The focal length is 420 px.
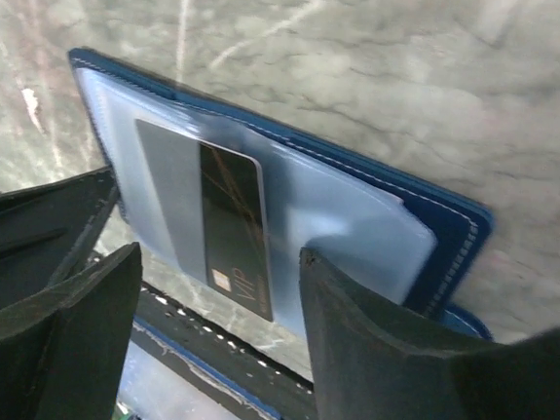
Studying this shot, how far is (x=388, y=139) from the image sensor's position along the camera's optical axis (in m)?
0.11

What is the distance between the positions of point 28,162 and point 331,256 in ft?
0.77

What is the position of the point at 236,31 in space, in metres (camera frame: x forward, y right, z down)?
(0.116, -0.012, -0.050)

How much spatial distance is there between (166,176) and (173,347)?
0.20 meters

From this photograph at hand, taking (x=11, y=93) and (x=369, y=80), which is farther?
(x=11, y=93)

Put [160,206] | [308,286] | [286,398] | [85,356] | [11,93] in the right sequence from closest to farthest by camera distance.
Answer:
[85,356] < [308,286] < [160,206] < [11,93] < [286,398]

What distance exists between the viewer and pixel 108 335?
105 millimetres

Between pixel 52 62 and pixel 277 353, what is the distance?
0.18 meters

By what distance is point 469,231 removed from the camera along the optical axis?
114mm

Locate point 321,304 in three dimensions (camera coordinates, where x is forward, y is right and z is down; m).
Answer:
(0.107, 0.010, 0.023)

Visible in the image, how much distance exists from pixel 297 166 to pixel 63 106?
13.6cm

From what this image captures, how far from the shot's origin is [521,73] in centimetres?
8.7

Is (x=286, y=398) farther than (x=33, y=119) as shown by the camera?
Yes

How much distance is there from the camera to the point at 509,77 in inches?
3.49

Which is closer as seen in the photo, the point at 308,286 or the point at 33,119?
the point at 308,286

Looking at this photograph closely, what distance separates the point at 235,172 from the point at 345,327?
2.84 inches

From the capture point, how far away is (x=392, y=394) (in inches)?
2.41

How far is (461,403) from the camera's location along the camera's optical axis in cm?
5.0

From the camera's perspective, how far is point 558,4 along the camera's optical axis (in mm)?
78

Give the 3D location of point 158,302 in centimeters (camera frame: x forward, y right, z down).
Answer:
(29.1, -8.6, 6.5)

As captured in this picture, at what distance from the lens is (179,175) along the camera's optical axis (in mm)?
158

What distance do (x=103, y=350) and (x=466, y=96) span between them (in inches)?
4.06

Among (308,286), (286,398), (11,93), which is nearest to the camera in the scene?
(308,286)
